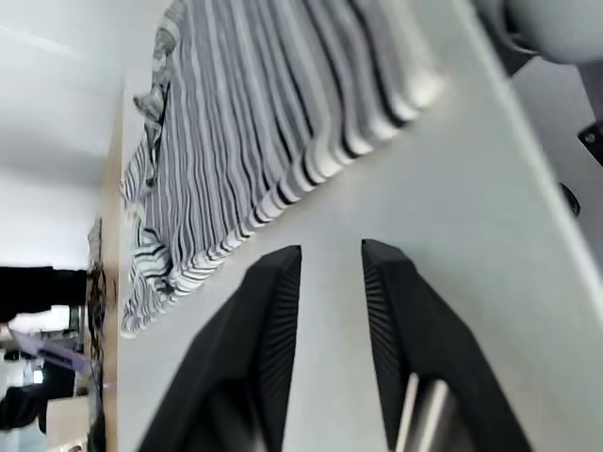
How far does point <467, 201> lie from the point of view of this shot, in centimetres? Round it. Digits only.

9

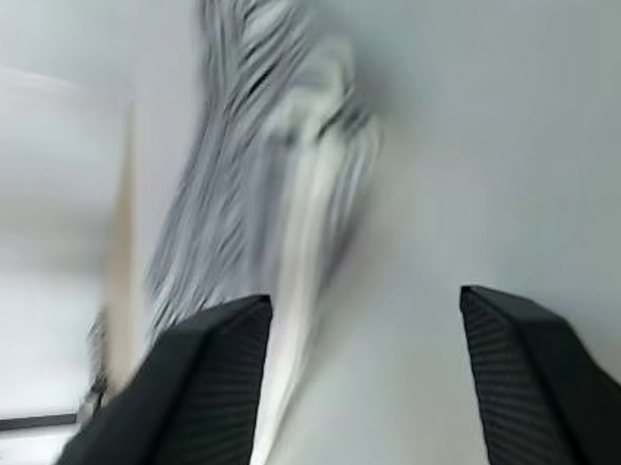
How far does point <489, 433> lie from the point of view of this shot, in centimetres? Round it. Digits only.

7

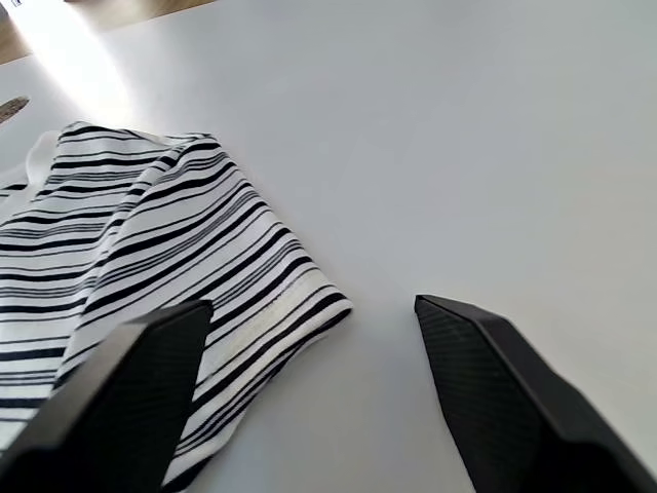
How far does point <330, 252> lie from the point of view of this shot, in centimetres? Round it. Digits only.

13

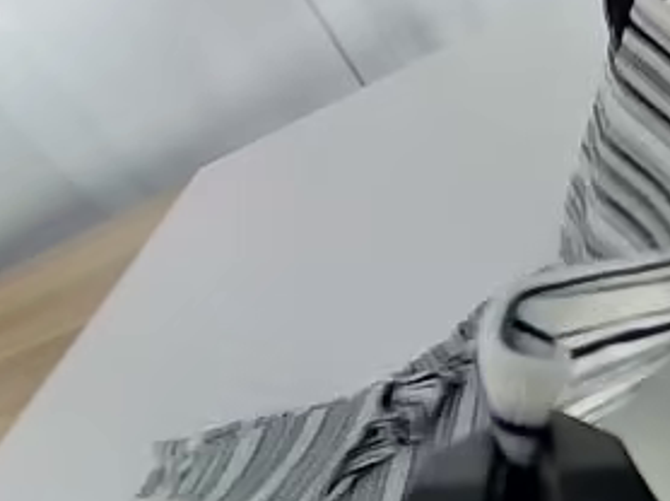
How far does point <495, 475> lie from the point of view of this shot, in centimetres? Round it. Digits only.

7

